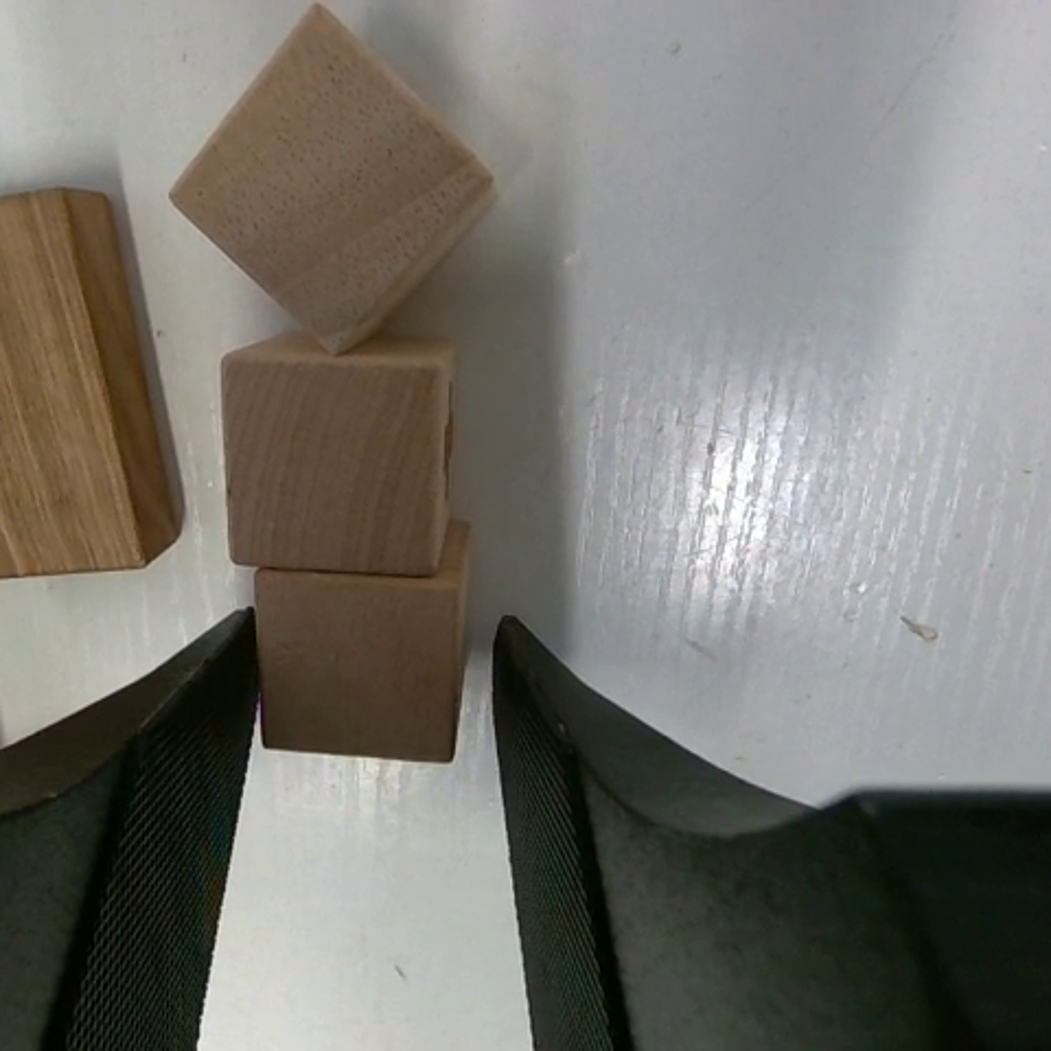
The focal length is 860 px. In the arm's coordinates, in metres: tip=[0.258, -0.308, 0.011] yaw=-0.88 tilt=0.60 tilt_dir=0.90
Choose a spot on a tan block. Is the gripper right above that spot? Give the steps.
Tan block: at (333, 185)
Where the gripper would land: (372, 632)
Offset right in the picture: about 0.000 m
Offset up in the picture: about 0.070 m
Picture right, in the arm's axes = (cos(yaw), sin(yaw)) = (cos(-0.88), sin(-0.88)) = (0.637, -0.771)
Picture up, in the arm's axes = (-sin(yaw), cos(yaw)) = (0.771, 0.637)
Move = offset right * picture right + offset up * picture up = 0.000 * (0.637, -0.771) + 0.070 * (0.771, 0.637) = (0.054, 0.045) m
Goal = tip + move = (0.258, -0.308) + (0.054, 0.045) = (0.312, -0.263) m
Length of the move = sqrt(0.054^2 + 0.045^2) = 0.070 m
Lined up (within 0.02 m)? 0.070 >= 0.02, so no
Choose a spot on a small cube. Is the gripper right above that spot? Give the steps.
Small cube: at (357, 651)
Where the gripper would land: (372, 632)
Offset right in the picture: about 0.002 m
Offset up in the picture: about 0.007 m, ignoring height (the point only appears below the landing spot because of the viewpoint)
Picture right, in the arm's axes = (cos(yaw), sin(yaw)) = (cos(-0.88), sin(-0.88)) = (0.637, -0.771)
Picture up, in the arm's axes = (-sin(yaw), cos(yaw)) = (0.771, 0.637)
Move = offset right * picture right + offset up * picture up = 0.002 * (0.637, -0.771) + 0.007 * (0.771, 0.637) = (0.007, 0.003) m
Goal = tip + move = (0.258, -0.308) + (0.007, 0.003) = (0.265, -0.305) m
Length of the move = sqrt(0.007^2 + 0.003^2) = 0.008 m
Lined up (within 0.02 m)? 0.008 < 0.02, so yes
